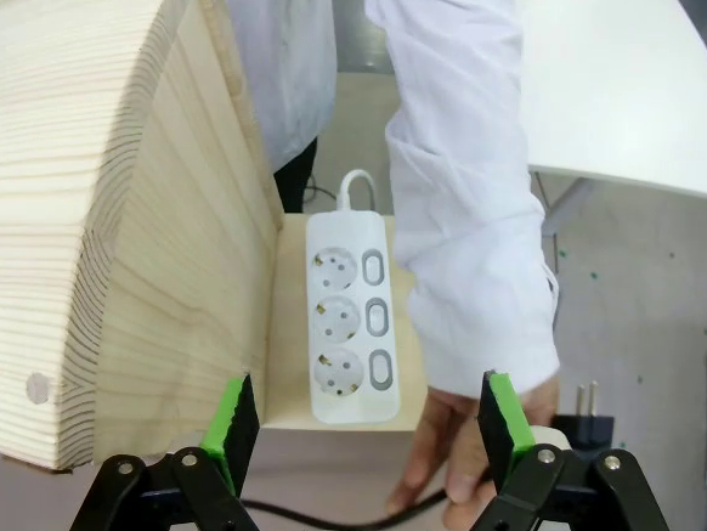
(1) How far is point (699, 447) located from the white power strip located at (354, 318)?
Solution: 1674 mm
(2) Say the depth of point (273, 479).
Solution: 385 mm
(3) I'd like the distance from the camera to the white power strip located at (354, 318).
Solution: 349 mm
